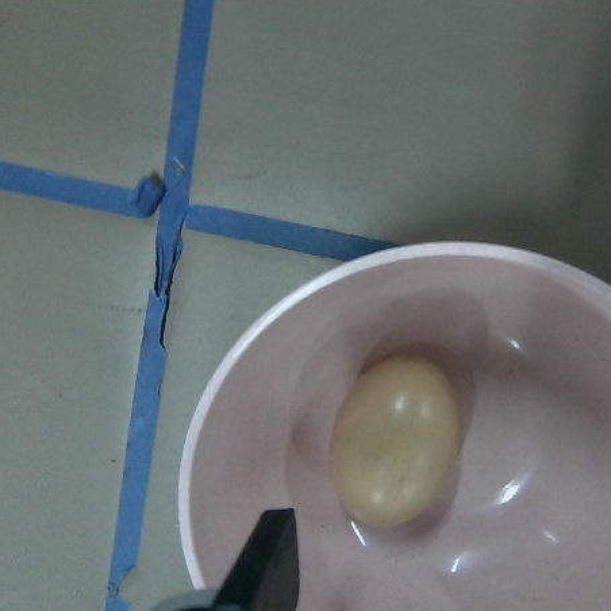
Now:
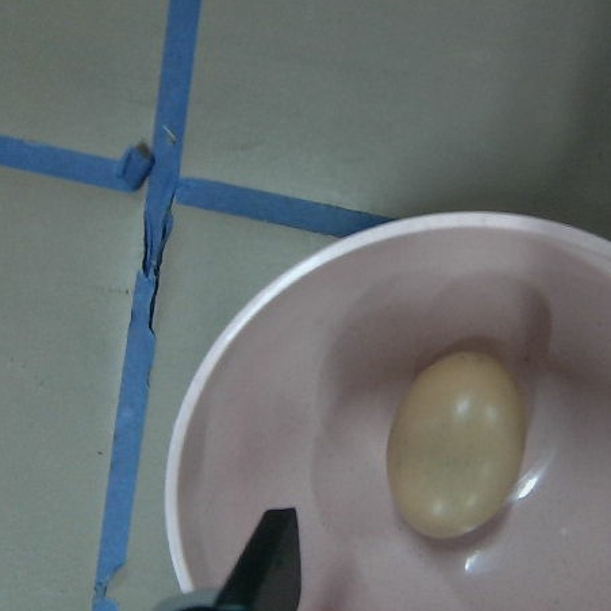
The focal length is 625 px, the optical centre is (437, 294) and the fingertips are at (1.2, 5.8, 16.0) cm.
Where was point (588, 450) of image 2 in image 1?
[569, 457]
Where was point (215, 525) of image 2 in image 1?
[223, 526]
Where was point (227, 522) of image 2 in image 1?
[233, 523]
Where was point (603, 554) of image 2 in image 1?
[583, 555]
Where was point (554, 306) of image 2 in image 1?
[533, 325]
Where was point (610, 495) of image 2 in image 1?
[590, 499]
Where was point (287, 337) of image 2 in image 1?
[288, 353]
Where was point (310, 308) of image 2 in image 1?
[309, 327]
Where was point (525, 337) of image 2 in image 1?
[507, 351]
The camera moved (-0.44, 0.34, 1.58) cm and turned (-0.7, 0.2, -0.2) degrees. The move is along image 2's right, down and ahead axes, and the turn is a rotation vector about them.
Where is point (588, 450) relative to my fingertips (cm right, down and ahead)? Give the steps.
In image 1: (569, 457)
Lens distortion: small
With the camera's turn undone = (569, 457) rotated by (0.7, -0.2, 0.2) degrees = (566, 449)
Disparity in x = 566 − 588 = -22 px
Pixels from centre = 566 − 437 = 129 px
Depth = (focal length × move right − pixels from centre × move ahead) / disparity = (625 × (-0.44) − 129 × 1.58) / (-22) = (-275 − 203.82) / (-22) = -478.82 / (-22) = 21.8 cm
Right of the camera = (x − centre x) × depth / focal length = (588 − 437) × 21.8 / 625 = 5.3 cm
Down from the camera = (y − centre y) × depth / focal length = (450 − 294) × 21.8 / 625 = 5.4 cm
Offset = (right, down, depth) − fingertips = (5.3, 5.4, 21.8) − (1.2, 5.8, 16.0) = (4.1, -0.4, 5.8) cm
Would the fingertips close on that exact spot? no
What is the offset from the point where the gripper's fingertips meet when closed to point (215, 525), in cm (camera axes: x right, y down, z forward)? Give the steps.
In image 1: (223, 526)
Lens distortion: small
With the camera's turn undone = (223, 526) rotated by (0.7, -0.2, 0.2) degrees = (221, 517)
Disparity in y = 517 − 525 = -8 px, too small to triangulate
Estimated depth ≈ 16.5 cm
Right of the camera = (x − centre x) × depth / focal length = (215 − 437) × 16.5 / 625 = -5.9 cm
Down from the camera = (y − centre y) × depth / focal length = (525 − 294) × 16.5 / 625 = 6.1 cm
Offset = (right, down, depth) − fingertips = (-5.9, 6.1, 16.5) − (1.2, 5.8, 16.0) = (-7.1, 0.3, 0.5) cm
Would the fingertips close on that exact spot? no
